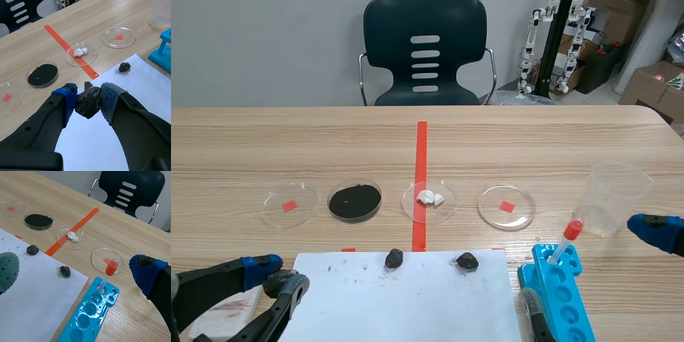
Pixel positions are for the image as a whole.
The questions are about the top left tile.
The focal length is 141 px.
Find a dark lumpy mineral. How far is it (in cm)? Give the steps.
Pixel: (88, 103)
Opposite edges: (81, 115), (97, 87)
Apparent span = √((97 - 81)² + (115 - 87)²) = 32 px
True span ≈ 3.3 cm
Distance from the camera = focal length × true span / apparent span = 141 × 3.3 / 32 = 14.5 cm
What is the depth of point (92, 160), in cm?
24.3
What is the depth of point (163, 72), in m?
0.320
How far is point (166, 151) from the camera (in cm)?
6.7
